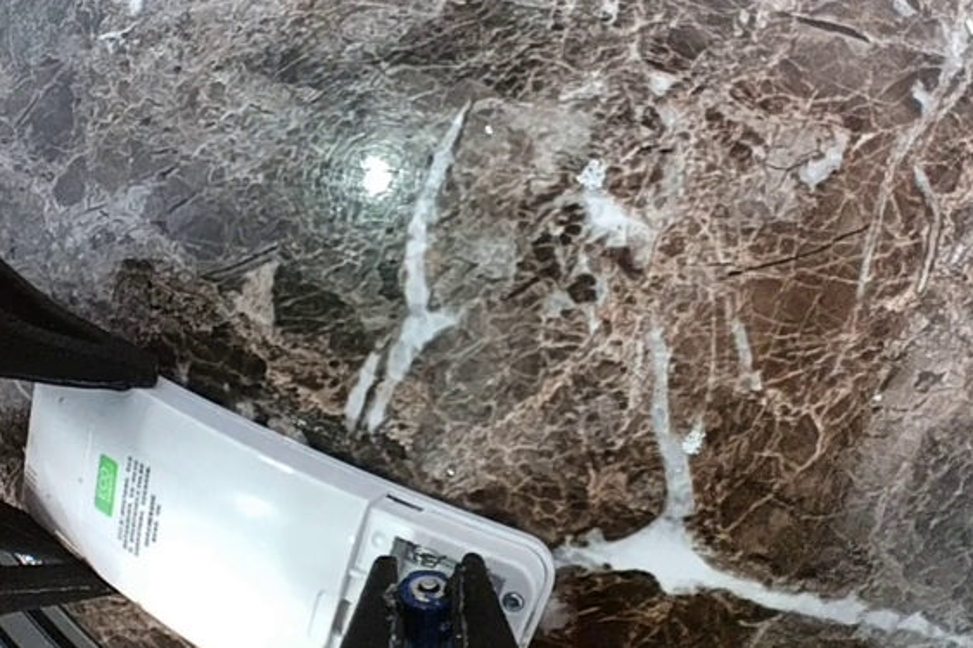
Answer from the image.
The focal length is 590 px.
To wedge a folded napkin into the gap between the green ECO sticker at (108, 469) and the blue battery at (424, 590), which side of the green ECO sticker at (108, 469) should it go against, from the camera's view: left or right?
Right
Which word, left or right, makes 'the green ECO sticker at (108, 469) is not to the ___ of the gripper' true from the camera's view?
Right
